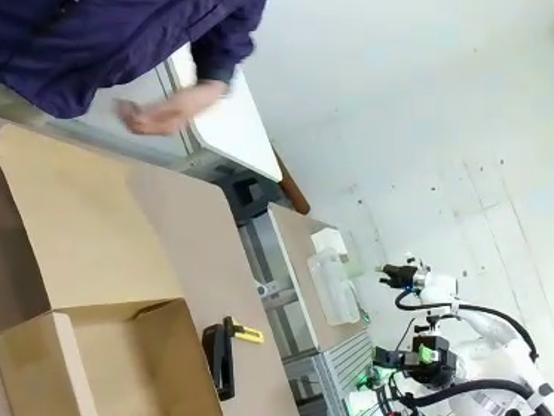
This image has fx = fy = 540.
Is the separation between the point at (x=418, y=259) and the camera under 1 m? no
What's the camera's distance to the point at (x=372, y=130)? Somewhere near 3.46 m.
How far is the point at (x=535, y=124) from me, looking through this camera? Its depth is about 3.14 m.
The point at (x=493, y=135) or the point at (x=2, y=37), farther from camera? The point at (x=493, y=135) lies farther out.
What is the direct line distance between the point at (x=553, y=167) and the point at (x=535, y=124)? Somewhere around 0.29 m.
Which is further off, the point at (x=553, y=167) or the point at (x=309, y=348)? The farther one is the point at (x=553, y=167).
The point at (x=493, y=135) is how far from the point at (x=2, y=37)? That's roughly 3.18 m.
